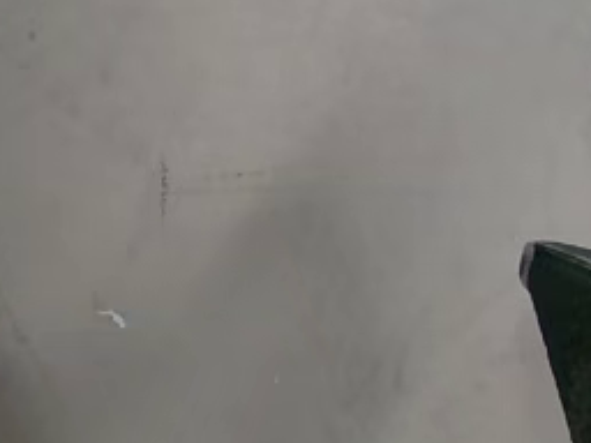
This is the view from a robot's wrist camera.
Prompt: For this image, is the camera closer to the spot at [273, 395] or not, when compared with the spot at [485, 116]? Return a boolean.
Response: True

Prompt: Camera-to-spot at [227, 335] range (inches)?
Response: Roughly 4.9 inches

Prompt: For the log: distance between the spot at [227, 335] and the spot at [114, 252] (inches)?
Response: Roughly 0.7 inches

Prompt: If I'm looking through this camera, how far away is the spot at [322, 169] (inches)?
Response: Roughly 5.4 inches

